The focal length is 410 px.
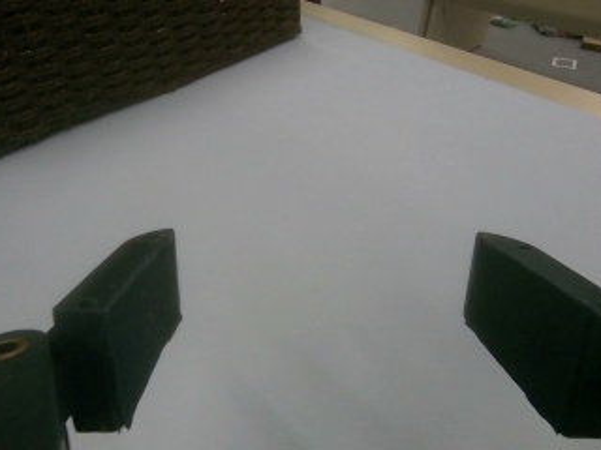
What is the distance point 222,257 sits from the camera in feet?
0.80

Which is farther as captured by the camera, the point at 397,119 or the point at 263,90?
the point at 263,90

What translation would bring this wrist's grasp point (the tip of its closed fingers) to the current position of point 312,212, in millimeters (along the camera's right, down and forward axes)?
(3, -15, 160)

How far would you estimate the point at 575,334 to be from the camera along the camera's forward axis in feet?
0.24

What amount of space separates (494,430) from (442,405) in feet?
0.07

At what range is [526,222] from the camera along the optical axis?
10.63 inches

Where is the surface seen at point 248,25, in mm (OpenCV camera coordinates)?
(-54, -206, 416)

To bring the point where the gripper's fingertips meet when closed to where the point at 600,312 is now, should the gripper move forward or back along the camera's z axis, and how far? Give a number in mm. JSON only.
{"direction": "back", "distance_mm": 43}

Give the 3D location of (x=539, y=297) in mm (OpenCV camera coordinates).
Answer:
(47, 14, 81)

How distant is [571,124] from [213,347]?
345 mm

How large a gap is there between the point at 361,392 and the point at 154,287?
135 millimetres

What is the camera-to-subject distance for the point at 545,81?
44.9 cm

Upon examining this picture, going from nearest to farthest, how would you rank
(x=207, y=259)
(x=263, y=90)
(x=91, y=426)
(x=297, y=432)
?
1. (x=91, y=426)
2. (x=297, y=432)
3. (x=207, y=259)
4. (x=263, y=90)

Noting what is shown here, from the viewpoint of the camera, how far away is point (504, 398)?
0.19 m

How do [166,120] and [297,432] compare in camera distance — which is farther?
[166,120]

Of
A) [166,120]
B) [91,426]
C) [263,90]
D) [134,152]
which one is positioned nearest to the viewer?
[91,426]

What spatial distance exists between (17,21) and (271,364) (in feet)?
0.95

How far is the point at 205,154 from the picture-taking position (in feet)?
1.04

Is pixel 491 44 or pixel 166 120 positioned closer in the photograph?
pixel 166 120

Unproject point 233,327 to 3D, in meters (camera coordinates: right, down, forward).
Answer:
(-0.035, 0.054, 0.212)

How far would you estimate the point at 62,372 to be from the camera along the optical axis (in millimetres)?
68

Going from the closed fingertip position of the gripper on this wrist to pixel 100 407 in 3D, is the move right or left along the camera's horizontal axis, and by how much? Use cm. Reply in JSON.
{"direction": "left", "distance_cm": 3.9}

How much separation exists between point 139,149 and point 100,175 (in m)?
0.04

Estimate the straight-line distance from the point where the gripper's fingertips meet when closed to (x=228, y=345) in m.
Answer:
0.12

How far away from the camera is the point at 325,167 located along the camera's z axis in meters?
0.31

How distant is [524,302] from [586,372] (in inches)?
0.64

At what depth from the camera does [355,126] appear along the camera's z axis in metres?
0.35
